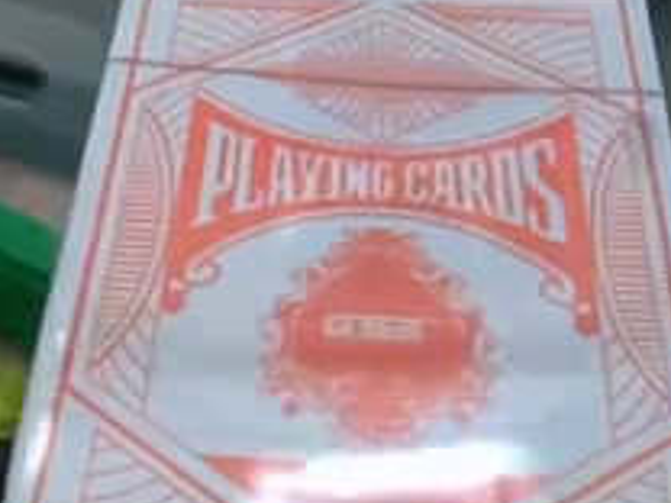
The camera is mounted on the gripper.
Work out how far the surface at (479,340) is from the camera's viewpoint. A rough figure will do. Say it as you would aloud.
one hundred seven millimetres
Guess how far the surface at (395,494) is from the lens. A rough figure will do. Say it as you would aloud.
ninety-seven millimetres
Which is closest to the camera between the surface at (379,488) and the surface at (204,104)?
the surface at (379,488)
From this vantage point, how far off is the surface at (420,172)? A rough figure will do. Say it as you would aloud.
one hundred nineteen millimetres
For this image, is the surface at (669,317) less than 50 millimetres away from the camera? True or false?
false
How far does the surface at (82,346) lie from the point of view of this shot? A rough figure will do. Say it as you would aloud.
one hundred four millimetres
Estimate the real-world distance between the surface at (82,346) and the surface at (379,488). A rough figure will do. Say it as you would aloud.
thirty-three millimetres
